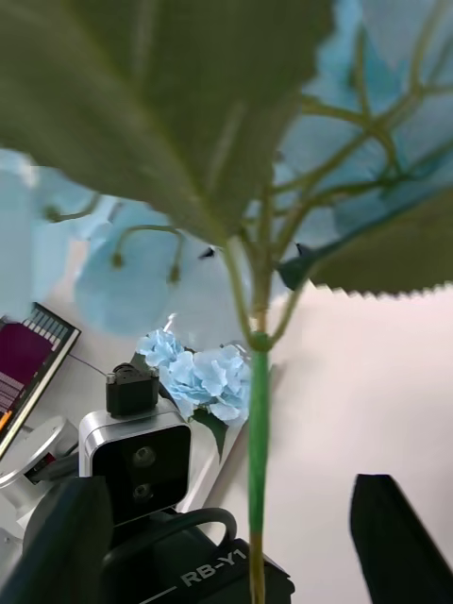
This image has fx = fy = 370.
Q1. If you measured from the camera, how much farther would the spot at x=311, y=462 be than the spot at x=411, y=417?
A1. Roughly 6.2 cm.

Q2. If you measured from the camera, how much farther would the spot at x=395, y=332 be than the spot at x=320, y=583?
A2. Roughly 11.0 cm.

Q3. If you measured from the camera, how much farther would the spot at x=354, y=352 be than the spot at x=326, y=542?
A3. Roughly 12.2 cm.

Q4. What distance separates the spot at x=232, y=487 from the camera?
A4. 52.5 cm from the camera.

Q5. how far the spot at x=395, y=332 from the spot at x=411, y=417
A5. That's roughly 11.8 cm.

